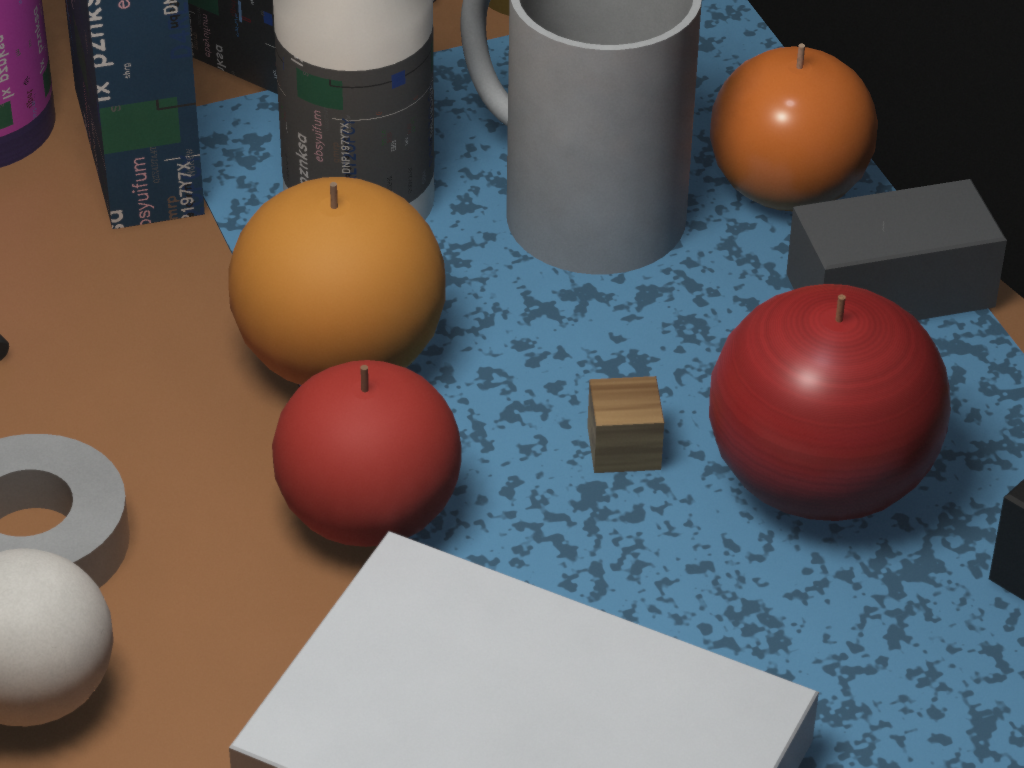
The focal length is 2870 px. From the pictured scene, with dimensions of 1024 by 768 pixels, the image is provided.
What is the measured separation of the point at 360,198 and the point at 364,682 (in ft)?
0.63

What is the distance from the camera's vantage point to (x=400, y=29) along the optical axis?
1040mm

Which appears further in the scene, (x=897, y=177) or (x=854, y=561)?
(x=897, y=177)

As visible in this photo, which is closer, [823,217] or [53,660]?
[53,660]

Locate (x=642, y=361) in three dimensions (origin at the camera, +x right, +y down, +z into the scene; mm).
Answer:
(48, -8, 1056)

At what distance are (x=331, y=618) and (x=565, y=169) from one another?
8.62 inches

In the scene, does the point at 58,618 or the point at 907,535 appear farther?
the point at 907,535

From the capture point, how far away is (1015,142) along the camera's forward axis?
161.2 centimetres

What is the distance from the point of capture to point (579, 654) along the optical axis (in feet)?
3.01

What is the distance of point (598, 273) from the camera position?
1.09 meters

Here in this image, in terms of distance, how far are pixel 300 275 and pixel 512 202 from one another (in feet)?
0.43

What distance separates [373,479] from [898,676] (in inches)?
7.29

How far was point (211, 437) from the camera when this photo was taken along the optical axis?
1.03 metres

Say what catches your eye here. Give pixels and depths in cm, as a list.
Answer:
- block (903, 247): 105.2 cm

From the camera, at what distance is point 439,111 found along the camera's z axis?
3.820 feet

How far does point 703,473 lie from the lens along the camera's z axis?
3.327ft

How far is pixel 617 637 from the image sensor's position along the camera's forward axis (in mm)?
922

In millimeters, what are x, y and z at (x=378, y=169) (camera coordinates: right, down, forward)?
(-50, -81, 1078)
